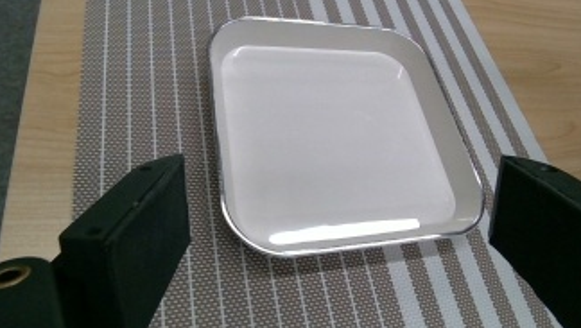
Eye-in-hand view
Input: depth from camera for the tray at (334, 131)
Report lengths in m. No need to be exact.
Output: ~0.24 m.
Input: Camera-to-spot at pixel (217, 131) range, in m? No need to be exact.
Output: ~0.20 m.
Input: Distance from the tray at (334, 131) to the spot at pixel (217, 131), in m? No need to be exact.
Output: ~0.08 m.
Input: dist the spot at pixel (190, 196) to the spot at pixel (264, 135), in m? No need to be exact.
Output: ~0.06 m.
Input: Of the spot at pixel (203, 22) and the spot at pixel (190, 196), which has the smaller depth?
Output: The spot at pixel (190, 196).
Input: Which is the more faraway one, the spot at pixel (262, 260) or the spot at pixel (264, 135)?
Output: The spot at pixel (264, 135).
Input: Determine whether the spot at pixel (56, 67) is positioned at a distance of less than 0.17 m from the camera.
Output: No.
